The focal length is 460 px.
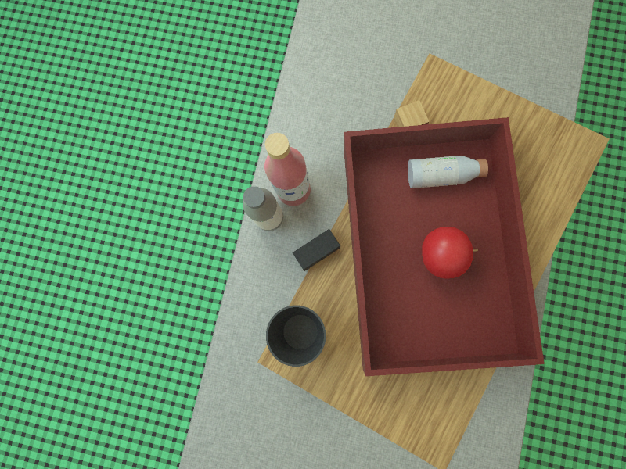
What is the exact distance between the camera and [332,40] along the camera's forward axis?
84.8 centimetres

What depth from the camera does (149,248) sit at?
1620mm

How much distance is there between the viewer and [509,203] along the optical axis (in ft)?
2.40

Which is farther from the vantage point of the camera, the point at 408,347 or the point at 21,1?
the point at 21,1

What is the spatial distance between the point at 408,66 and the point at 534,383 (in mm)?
1158

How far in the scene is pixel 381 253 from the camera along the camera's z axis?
0.78 meters

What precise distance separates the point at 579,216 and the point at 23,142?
1991 millimetres

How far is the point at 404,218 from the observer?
78.7 centimetres

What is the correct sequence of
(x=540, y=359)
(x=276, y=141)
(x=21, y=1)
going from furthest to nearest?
(x=21, y=1)
(x=540, y=359)
(x=276, y=141)

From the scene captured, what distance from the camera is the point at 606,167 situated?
158.4 cm

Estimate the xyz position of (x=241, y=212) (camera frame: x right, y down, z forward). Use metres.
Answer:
(-0.251, -0.078, 1.623)

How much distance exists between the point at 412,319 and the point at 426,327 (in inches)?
1.04

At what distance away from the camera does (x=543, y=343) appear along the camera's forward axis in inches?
59.35

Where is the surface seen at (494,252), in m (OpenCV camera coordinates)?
(0.304, 0.029, 0.771)

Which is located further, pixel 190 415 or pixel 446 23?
pixel 190 415

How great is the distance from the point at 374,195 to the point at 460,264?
19.0cm

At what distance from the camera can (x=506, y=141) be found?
2.379 ft

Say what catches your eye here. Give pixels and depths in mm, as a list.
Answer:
- bottle (444, 171): 749 mm
- box (316, 249): 758 mm
- cup (296, 335): 766 mm
